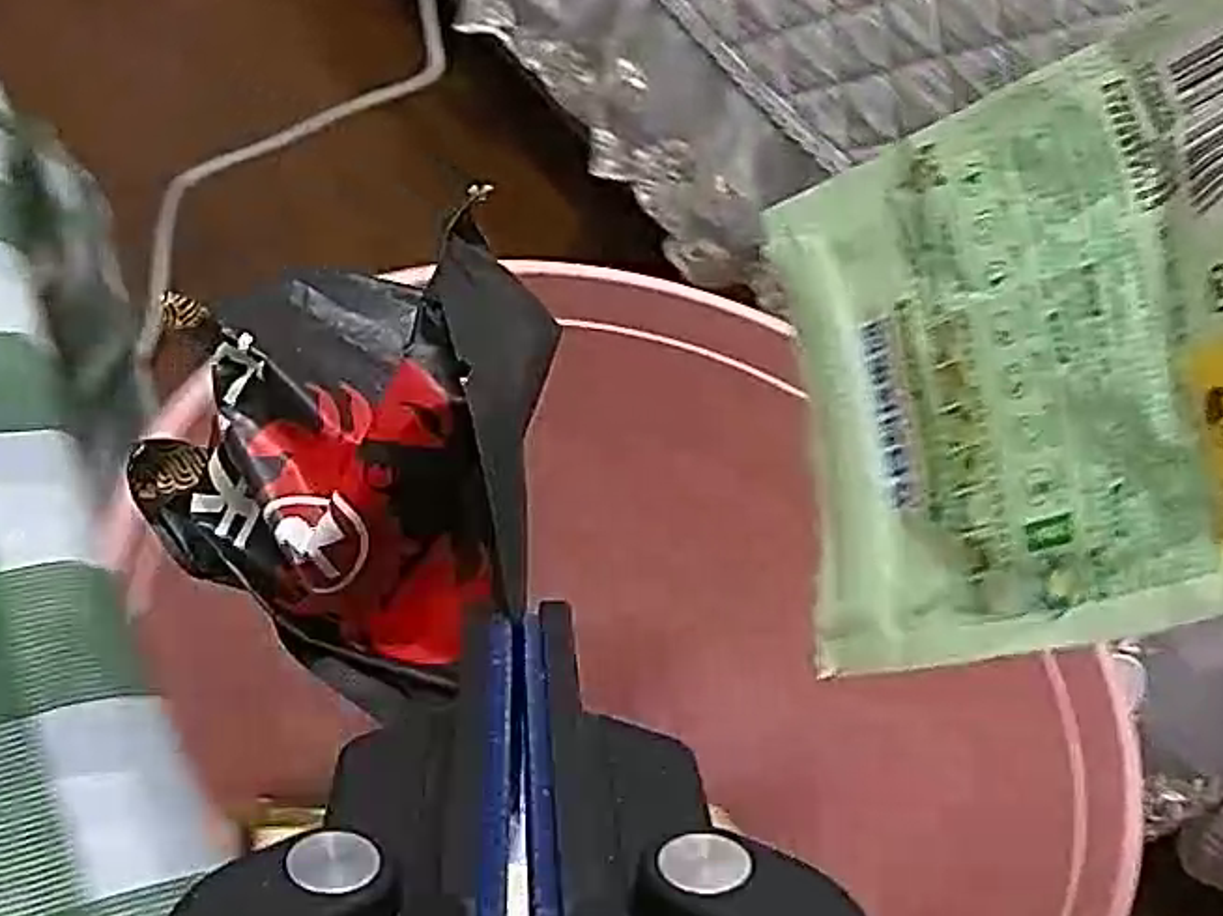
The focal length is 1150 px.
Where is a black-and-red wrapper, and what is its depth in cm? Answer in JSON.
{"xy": [358, 490], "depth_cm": 12.6}
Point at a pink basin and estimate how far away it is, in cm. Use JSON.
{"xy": [971, 804], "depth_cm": 28.5}
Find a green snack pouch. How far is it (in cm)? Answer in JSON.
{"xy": [1085, 399], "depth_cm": 17.5}
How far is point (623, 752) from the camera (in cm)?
9.4
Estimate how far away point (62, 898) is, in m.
0.134
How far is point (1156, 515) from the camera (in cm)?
16.0
